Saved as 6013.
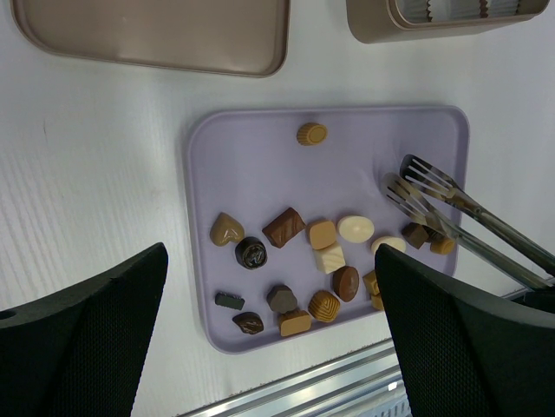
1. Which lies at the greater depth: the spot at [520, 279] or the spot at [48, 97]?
spot at [520, 279]
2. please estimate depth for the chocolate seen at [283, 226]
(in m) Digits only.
0.304
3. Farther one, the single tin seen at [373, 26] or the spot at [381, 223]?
spot at [381, 223]
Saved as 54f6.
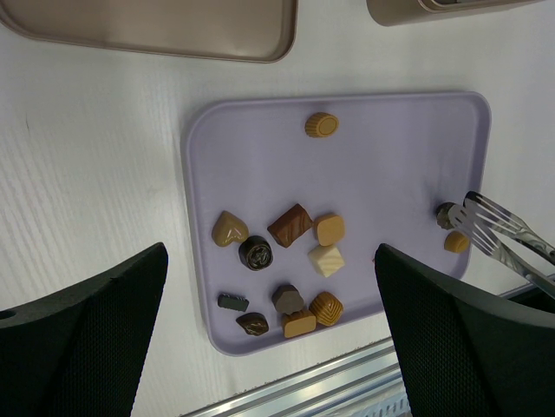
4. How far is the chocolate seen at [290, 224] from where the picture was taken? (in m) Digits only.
0.283
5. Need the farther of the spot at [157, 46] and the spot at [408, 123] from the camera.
spot at [408, 123]
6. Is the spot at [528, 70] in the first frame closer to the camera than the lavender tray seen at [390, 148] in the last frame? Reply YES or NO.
NO.
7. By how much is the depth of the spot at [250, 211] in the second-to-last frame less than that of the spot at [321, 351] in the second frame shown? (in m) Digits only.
0.059
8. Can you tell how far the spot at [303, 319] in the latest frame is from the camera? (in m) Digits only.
0.314
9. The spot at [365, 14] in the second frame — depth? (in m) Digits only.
0.272
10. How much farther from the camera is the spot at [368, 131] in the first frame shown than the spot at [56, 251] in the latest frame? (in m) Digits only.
0.097
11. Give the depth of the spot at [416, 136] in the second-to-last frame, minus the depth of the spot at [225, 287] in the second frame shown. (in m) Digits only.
0.064
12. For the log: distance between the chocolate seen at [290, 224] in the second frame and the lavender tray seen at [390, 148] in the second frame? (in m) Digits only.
0.122
